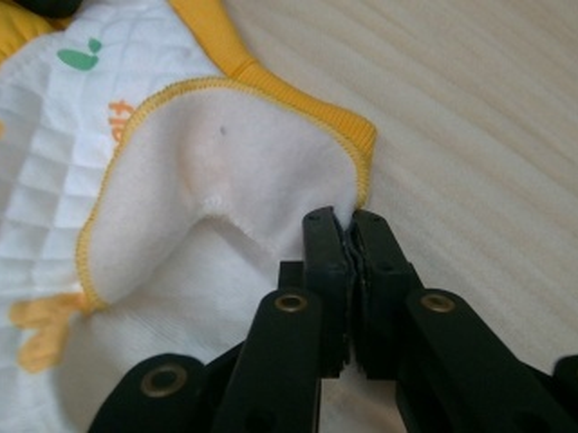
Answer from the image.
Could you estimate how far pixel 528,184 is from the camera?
about 13.0 centimeters
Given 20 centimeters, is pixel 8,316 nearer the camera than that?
yes
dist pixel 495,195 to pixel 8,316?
about 14.0 centimeters
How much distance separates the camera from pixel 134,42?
about 13.0 centimeters
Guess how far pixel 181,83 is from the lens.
about 9.1 centimeters
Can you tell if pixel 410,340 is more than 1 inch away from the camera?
yes
